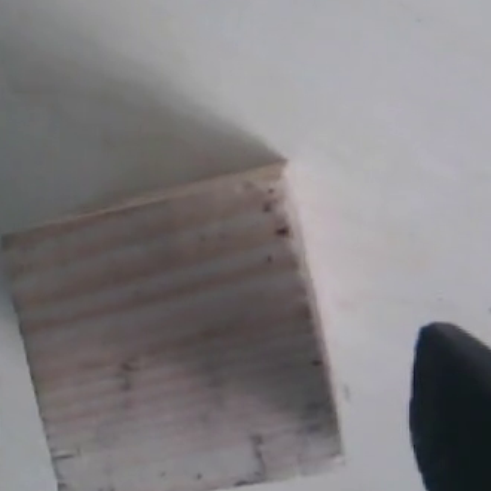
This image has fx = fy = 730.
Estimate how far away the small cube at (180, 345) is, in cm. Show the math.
Real size ≈ 5.0 cm
Edges: (33, 379), (316, 314)
Size in pixels = √((316 − 33)² + (379 − 314)²) = 290 px
Distance = focal length × real size / size in pixels = 730 × 5.0 / 290 = 12.6 cm
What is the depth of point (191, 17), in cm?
17.1
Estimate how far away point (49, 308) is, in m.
0.127
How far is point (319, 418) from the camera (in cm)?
12.1
